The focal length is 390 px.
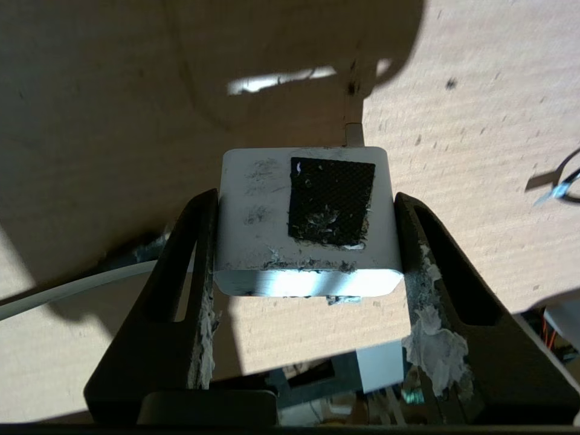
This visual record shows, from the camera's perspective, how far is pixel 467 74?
18.0 centimetres

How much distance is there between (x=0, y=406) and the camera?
26.9 centimetres

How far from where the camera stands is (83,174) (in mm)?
173

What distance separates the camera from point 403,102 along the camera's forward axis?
181 millimetres

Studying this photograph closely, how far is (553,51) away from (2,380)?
1.197ft

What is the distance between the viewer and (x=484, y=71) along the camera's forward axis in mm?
181

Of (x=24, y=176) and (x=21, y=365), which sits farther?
(x=21, y=365)

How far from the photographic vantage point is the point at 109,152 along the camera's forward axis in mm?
169

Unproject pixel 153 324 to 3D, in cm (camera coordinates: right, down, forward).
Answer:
(-2.8, 2.2, 7.9)

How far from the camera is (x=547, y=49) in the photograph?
180 millimetres

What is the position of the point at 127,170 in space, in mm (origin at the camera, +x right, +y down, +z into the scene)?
(-74, -21, 175)

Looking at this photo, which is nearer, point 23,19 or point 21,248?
point 23,19

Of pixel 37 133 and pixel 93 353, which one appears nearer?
pixel 37 133

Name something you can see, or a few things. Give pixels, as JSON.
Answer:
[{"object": "adapter", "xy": [309, 220]}]

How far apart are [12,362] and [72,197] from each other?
141 millimetres

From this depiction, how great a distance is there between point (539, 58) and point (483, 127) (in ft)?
0.119

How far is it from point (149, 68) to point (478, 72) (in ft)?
0.465

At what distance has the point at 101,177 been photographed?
0.176 metres
